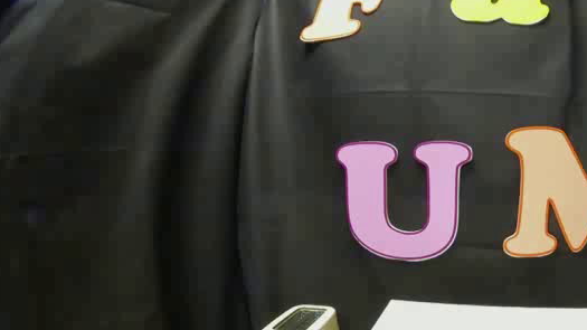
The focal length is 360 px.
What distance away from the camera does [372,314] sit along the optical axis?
29.60 inches

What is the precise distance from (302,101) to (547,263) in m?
0.718

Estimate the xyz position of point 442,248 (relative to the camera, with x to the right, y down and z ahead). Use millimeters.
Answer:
(305, 197, 671)

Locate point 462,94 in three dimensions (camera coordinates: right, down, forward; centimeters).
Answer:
(33.2, -17.9, 67.6)

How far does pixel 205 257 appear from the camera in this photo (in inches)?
34.24

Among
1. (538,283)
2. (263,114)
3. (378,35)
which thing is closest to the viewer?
(538,283)

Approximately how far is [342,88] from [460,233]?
0.470 m

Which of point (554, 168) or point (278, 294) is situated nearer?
point (554, 168)

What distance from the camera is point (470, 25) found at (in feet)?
2.278

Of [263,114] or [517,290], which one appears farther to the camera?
[263,114]

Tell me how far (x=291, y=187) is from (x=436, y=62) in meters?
0.469

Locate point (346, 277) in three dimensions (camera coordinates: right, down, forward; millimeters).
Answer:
(115, 297, 795)

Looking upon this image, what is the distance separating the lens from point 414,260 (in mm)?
703

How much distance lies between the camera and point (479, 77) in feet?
2.174

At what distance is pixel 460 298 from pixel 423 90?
0.520 m

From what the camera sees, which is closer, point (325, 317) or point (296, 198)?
point (325, 317)

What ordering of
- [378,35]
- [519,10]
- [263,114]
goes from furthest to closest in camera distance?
1. [263,114]
2. [378,35]
3. [519,10]

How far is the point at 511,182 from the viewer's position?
1.946ft

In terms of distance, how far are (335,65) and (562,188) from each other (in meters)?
0.618

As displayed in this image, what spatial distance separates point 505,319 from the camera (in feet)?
1.365

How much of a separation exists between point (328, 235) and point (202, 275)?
342 millimetres

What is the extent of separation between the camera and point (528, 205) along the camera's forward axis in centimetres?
56.7

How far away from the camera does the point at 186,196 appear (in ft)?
2.797
